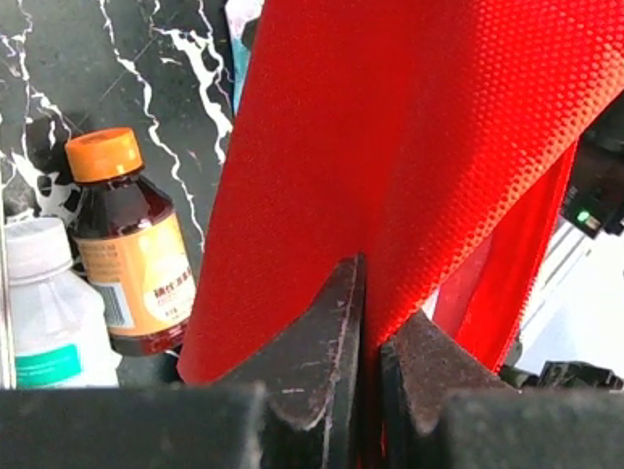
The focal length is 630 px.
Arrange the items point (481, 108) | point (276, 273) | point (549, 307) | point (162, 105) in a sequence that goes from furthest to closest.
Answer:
1. point (549, 307)
2. point (162, 105)
3. point (276, 273)
4. point (481, 108)

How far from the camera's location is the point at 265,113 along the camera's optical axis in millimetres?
153

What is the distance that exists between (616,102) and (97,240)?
0.691 ft

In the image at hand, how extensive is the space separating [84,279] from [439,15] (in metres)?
0.248

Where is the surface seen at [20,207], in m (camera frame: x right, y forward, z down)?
(-0.125, 0.285, -0.012)

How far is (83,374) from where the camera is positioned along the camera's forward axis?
0.876 ft

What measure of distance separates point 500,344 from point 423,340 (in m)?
0.091

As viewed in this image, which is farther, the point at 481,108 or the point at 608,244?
the point at 608,244

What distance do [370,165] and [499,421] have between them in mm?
94

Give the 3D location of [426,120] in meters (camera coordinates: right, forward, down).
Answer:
(0.018, 0.099, -0.018)

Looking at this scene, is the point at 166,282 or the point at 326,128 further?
the point at 166,282

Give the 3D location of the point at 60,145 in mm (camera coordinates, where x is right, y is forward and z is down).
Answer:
(-112, 293, -40)

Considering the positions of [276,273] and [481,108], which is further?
[276,273]

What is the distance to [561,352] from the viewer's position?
2.473ft

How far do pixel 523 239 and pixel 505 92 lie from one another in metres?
0.083

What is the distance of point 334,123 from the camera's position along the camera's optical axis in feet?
0.436

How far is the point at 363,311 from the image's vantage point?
109 millimetres

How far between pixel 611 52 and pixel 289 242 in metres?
0.084

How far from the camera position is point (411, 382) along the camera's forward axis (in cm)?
7.7

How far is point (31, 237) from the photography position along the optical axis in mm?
256

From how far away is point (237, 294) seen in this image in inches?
6.58

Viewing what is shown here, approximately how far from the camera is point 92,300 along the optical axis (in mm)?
281

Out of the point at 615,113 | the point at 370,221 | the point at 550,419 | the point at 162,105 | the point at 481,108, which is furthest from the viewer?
the point at 162,105
